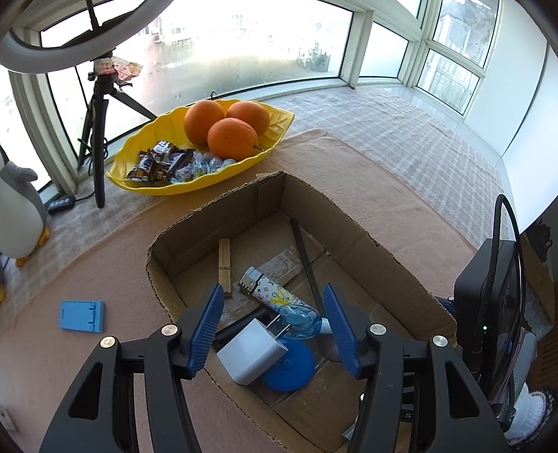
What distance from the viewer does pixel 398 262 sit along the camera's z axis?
0.579 ft

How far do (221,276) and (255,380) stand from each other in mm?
101

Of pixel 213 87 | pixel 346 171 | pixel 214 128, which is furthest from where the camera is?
pixel 213 87

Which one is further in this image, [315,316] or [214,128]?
[214,128]

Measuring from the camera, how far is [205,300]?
0.313 feet

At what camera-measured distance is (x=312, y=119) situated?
0.449 metres

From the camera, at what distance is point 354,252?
0.698 feet

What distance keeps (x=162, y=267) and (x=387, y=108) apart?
30.02 inches

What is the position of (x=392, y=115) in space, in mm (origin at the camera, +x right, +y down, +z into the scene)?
(358, -348, 567)

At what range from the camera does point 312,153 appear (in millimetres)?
360

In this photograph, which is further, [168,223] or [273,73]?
[273,73]

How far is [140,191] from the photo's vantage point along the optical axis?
0.712 feet

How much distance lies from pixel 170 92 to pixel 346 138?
1.223ft

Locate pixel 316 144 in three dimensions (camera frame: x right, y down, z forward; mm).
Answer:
(69, -147, 378)

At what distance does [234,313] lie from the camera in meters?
0.188

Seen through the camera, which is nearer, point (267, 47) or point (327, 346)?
point (327, 346)

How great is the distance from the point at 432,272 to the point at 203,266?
11.39 inches

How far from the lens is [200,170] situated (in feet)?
0.859

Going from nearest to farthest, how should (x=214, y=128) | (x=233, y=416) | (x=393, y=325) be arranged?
1. (x=233, y=416)
2. (x=393, y=325)
3. (x=214, y=128)

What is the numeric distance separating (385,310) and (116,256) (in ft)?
1.032

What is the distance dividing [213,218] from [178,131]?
0.236 metres

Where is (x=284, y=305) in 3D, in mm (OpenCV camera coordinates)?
(5, 67, 179)

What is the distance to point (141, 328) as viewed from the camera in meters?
0.172
